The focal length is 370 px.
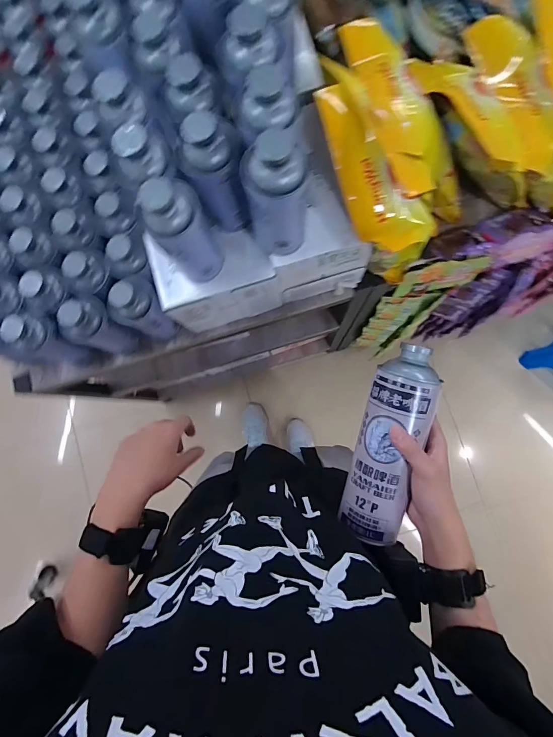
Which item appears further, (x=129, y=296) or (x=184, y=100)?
(x=129, y=296)

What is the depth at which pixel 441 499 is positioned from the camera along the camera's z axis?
1.386 feet

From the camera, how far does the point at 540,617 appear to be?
1.81 metres

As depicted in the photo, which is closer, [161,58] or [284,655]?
[284,655]

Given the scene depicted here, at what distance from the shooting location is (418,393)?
434 mm

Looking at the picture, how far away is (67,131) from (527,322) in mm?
1862

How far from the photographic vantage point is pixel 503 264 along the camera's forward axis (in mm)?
799

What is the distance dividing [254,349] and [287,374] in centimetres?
41.6

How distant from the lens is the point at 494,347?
1619mm

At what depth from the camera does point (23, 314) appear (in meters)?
0.65

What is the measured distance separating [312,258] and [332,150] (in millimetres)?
152

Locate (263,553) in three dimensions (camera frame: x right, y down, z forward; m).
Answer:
(-0.012, 0.170, 0.339)

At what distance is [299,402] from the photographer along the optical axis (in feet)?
4.97

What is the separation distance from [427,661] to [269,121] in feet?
1.79

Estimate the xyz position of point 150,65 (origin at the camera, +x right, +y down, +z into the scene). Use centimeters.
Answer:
(-17.6, -42.4, 51.6)

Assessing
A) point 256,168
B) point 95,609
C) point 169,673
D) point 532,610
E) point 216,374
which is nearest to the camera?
point 169,673

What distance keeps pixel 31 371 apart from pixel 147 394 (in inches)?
24.39

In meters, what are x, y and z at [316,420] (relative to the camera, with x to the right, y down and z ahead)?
(0.162, 0.208, 1.486)

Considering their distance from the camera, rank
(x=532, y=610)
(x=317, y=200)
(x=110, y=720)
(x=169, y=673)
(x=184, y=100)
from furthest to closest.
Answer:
(x=532, y=610), (x=317, y=200), (x=184, y=100), (x=169, y=673), (x=110, y=720)

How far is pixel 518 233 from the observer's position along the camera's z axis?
2.276 ft

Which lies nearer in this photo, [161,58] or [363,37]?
[161,58]

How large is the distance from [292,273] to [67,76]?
578mm

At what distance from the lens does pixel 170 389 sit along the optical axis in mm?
1600
